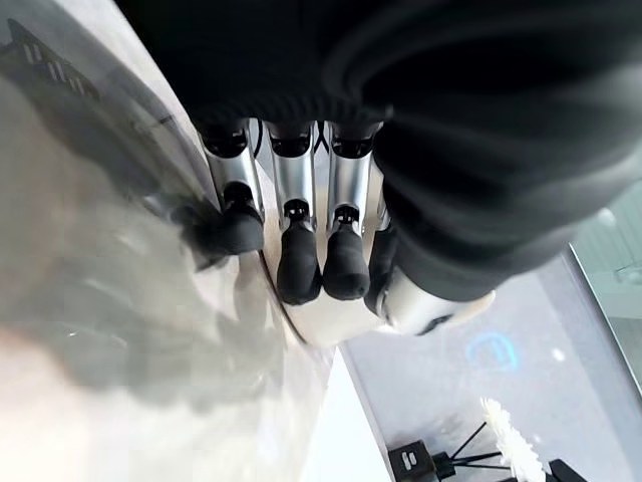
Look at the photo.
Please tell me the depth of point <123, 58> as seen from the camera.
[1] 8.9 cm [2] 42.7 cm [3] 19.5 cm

[1] 8.9 cm

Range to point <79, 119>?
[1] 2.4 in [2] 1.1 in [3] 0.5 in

[1] 2.4 in

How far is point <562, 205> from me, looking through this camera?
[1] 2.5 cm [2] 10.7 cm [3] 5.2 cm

[3] 5.2 cm

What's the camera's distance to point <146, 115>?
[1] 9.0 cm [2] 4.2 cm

[1] 9.0 cm

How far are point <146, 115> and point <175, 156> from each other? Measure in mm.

13 mm

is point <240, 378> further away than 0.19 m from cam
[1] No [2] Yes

[1] No

